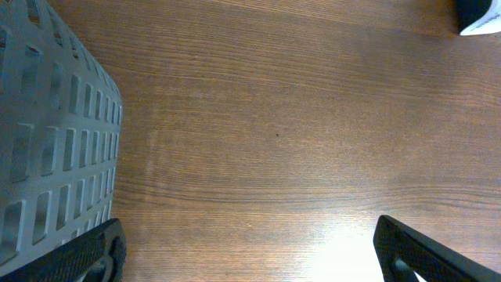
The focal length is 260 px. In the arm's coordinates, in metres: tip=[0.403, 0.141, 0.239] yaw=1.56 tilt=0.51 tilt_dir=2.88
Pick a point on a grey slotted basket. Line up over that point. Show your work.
Grey slotted basket: pixel (61, 101)
Spot straight below the gripper: (225, 173)
Gap right in the picture ≈ -0.104 m
Gap up in the picture ≈ 0.059 m
Picture right, in the arm's axes = (cos(yaw), sin(yaw)) = (cos(1.56), sin(1.56)) = (0.011, 1.000)
Picture up, in the arm's axes = (-sin(yaw), cos(yaw)) = (-1.000, 0.011)
Move = gap right × picture right + gap up × picture up = -0.104 × (0.011, 1.000) + 0.059 × (-1.000, 0.011) = (-0.060, -0.103) m
Target = tip + move = (0.403, 0.141) + (-0.060, -0.103) = (0.343, 0.038) m
Length of the move = √((-0.060)² + (-0.103)²) = 0.119 m
Lined up to begin with (within 0.02 m)? 0.119 ≥ 0.02, so no
